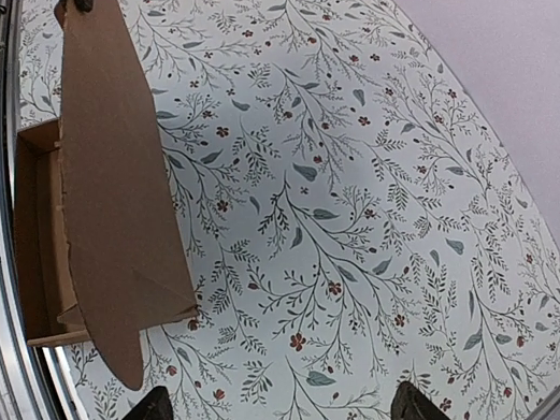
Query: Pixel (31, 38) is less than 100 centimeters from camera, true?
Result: Yes
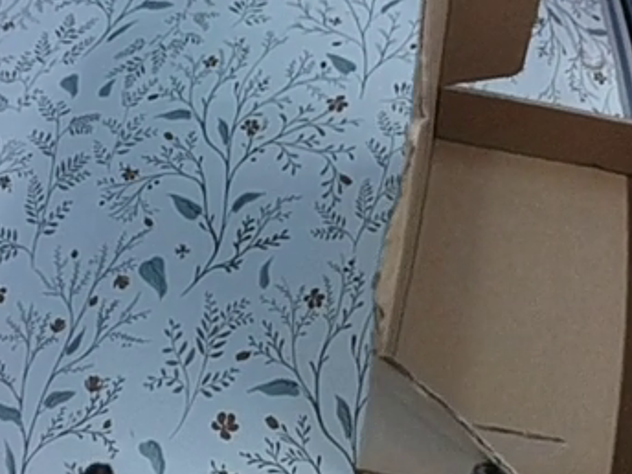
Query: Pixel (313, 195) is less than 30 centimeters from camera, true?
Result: No
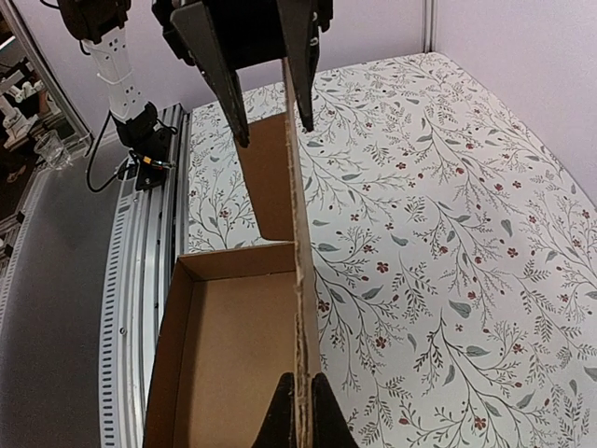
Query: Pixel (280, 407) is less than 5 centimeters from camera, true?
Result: No
